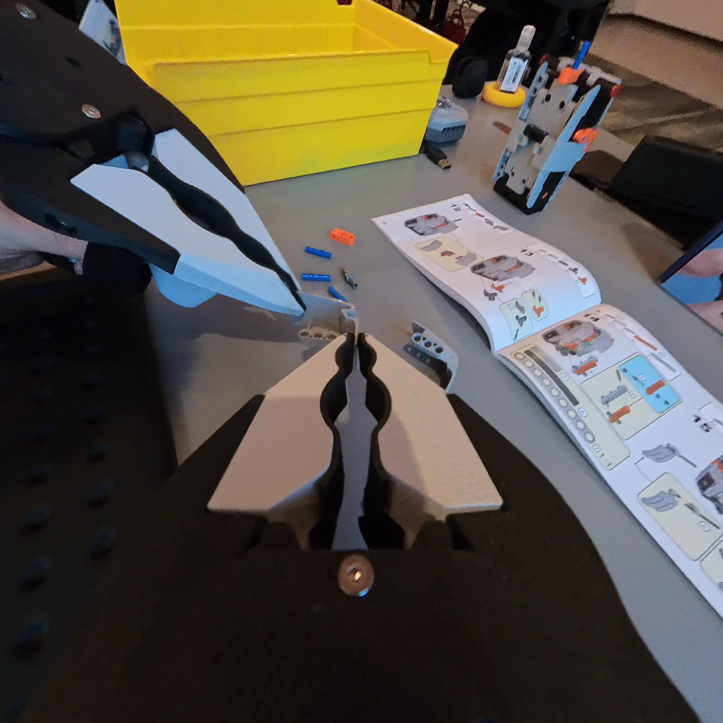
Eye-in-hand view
<question>Could you figure out which of the yellow bin located at [287, 103] and the surface at [263, 33] is farther away? Reply in plain English.</question>
<answer>Given the yellow bin located at [287, 103] and the surface at [263, 33], the farther one from the lens is the surface at [263, 33].</answer>
<question>Please report the distance between the lens and the surface at [651, 464]. Reply in plain English.</question>
<answer>The surface at [651, 464] appears at a camera distance of 18.9cm.</answer>
<question>What distance is the surface at [54, 693] from the camera at? Reply in plain English.</question>
<answer>The estimated depth of the surface at [54, 693] from the camera is 4.2cm.</answer>
<question>Distance of the surface at [465, 445] from camera < 5.8cm? Write 1 for yes and 0 for no.</question>
<answer>0</answer>
